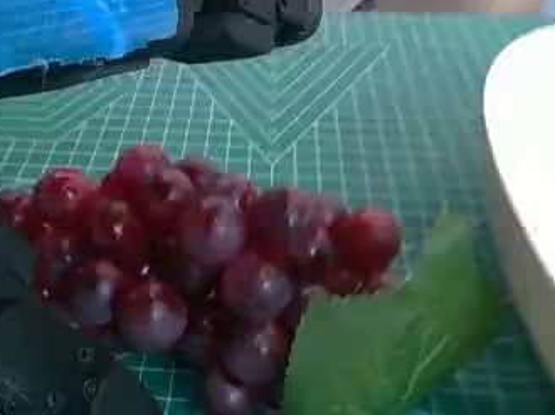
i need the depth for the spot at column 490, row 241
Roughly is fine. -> 266 mm
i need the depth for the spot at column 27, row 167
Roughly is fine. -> 279 mm
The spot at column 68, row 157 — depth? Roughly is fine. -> 287 mm
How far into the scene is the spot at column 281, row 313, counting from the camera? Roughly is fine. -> 188 mm
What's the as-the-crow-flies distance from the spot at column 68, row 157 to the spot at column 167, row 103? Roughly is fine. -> 63 mm
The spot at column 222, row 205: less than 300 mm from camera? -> Yes
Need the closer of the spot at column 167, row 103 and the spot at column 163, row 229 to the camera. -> The spot at column 163, row 229
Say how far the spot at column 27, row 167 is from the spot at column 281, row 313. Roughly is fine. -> 151 mm
